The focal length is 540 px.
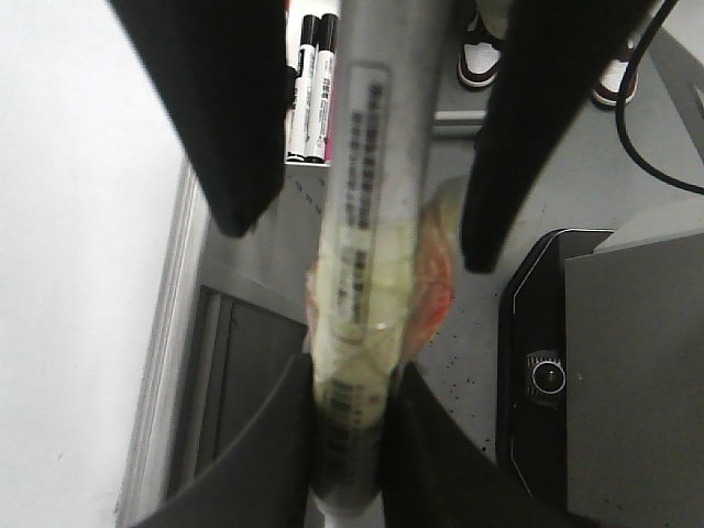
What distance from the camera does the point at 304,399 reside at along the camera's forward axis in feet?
0.299

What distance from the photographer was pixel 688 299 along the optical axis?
556mm

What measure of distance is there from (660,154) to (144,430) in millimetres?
1214

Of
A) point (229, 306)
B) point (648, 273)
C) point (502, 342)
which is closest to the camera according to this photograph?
point (229, 306)

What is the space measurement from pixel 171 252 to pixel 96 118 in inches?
2.83

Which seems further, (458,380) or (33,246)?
(458,380)

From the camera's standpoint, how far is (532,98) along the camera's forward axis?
0.063 m

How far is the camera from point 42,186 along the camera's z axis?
235mm

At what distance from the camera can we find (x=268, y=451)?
7.6 centimetres

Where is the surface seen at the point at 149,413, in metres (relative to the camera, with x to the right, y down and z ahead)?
(-0.096, 0.081, 0.258)

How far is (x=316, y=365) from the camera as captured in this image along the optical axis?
0.093 m

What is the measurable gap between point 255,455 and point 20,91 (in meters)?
0.222

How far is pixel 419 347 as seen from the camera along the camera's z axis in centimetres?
10.3

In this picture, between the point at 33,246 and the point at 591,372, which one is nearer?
the point at 33,246

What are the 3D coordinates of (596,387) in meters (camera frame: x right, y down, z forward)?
(0.325, 0.194, 0.729)

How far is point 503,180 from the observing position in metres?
0.071

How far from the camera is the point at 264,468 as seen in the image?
0.072 m

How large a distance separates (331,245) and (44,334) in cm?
20.0

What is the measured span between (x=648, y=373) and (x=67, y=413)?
23.30 inches

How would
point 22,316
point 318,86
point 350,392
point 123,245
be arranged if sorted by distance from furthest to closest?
point 318,86 → point 123,245 → point 22,316 → point 350,392

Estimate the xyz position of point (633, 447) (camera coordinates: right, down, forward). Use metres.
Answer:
(0.323, 0.236, 0.632)

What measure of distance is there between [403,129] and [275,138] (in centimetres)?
2.5

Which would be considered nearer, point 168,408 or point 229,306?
point 168,408
